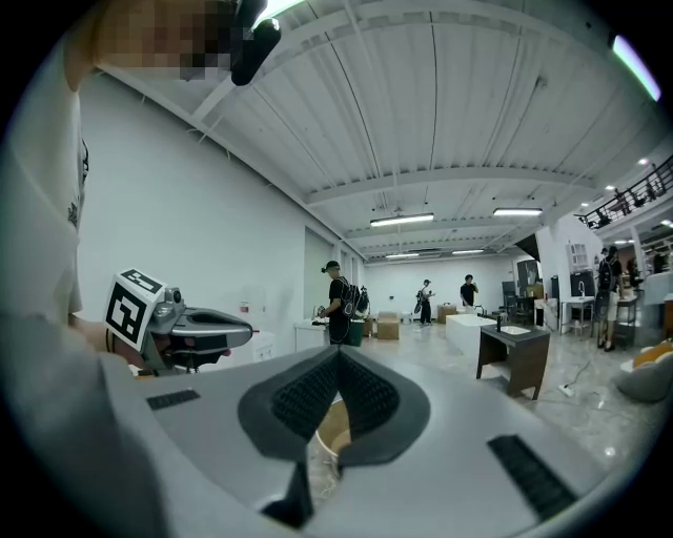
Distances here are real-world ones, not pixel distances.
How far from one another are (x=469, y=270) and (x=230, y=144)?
7.18 meters

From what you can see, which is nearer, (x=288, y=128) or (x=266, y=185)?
(x=288, y=128)

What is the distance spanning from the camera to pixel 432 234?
4.52 meters

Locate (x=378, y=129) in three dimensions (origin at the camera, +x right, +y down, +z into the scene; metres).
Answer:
(0.438, -1.537, 1.408)

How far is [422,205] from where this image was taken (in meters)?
2.95

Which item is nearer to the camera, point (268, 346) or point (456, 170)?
point (268, 346)

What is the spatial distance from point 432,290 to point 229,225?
6.23m

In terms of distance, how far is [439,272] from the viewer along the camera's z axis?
17.583 ft

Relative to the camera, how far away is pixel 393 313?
4889mm

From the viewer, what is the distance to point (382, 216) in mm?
3535

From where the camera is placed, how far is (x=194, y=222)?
3.778ft

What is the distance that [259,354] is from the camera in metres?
1.37

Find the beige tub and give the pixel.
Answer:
[331,430]

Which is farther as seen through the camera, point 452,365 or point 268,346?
point 452,365

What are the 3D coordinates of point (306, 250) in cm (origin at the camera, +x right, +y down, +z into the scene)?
(-64.3, -35.6, 315.9)

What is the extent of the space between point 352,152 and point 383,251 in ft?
13.03

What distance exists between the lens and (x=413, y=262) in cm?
565.5

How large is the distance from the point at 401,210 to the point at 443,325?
502.9 cm
